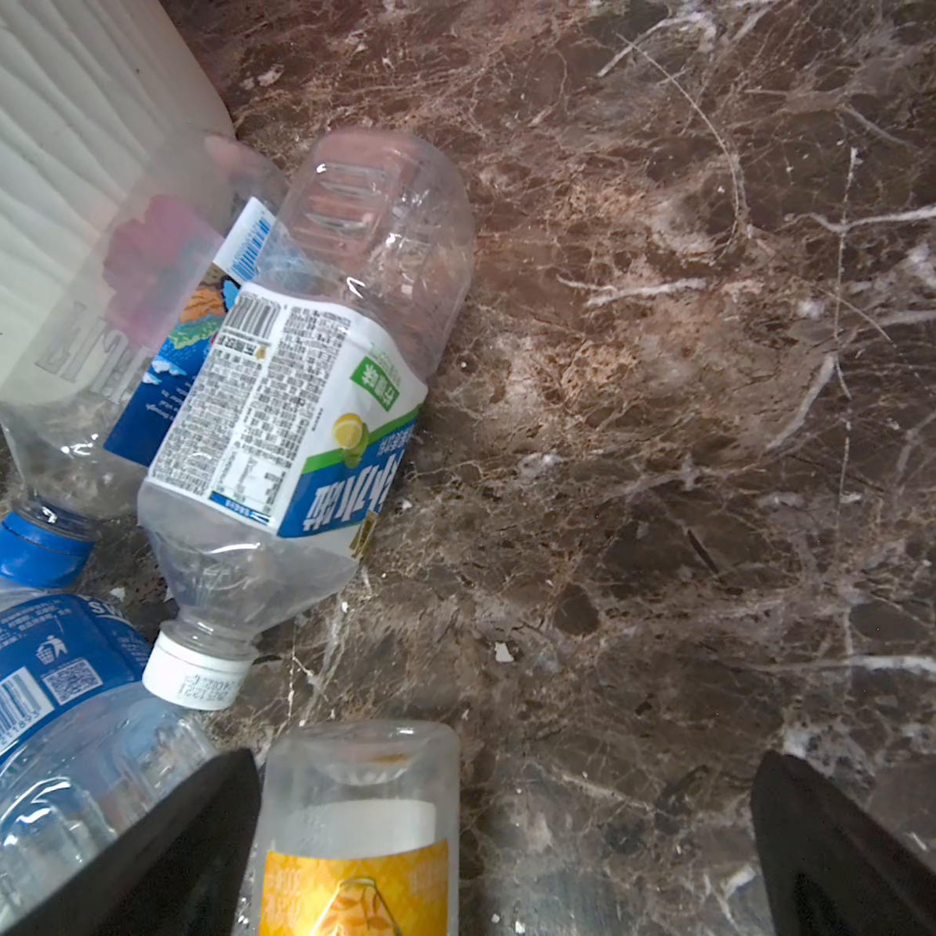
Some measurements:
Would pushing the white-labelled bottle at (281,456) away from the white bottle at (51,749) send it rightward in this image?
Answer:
yes
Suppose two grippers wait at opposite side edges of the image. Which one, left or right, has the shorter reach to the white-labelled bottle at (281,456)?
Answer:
left
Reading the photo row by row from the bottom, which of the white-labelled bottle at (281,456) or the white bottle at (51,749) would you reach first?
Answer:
the white bottle
